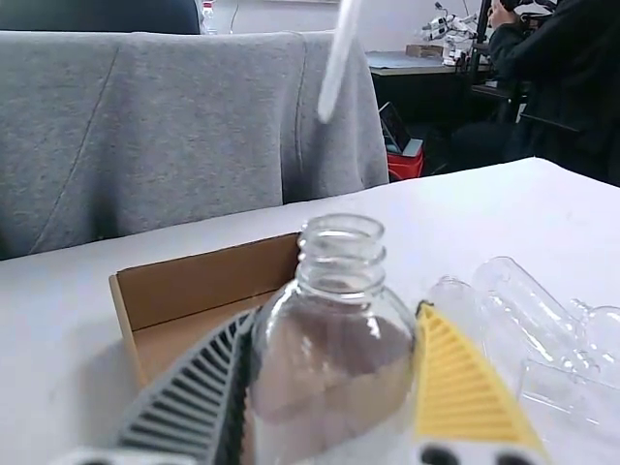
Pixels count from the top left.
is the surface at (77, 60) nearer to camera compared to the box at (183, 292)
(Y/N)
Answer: N
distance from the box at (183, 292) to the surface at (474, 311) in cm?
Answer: 22.9cm
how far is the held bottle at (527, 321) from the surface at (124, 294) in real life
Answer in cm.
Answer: 30.3cm
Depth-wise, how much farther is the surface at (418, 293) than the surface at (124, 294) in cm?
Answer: 6.0cm
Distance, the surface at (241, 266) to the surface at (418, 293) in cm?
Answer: 15.1cm
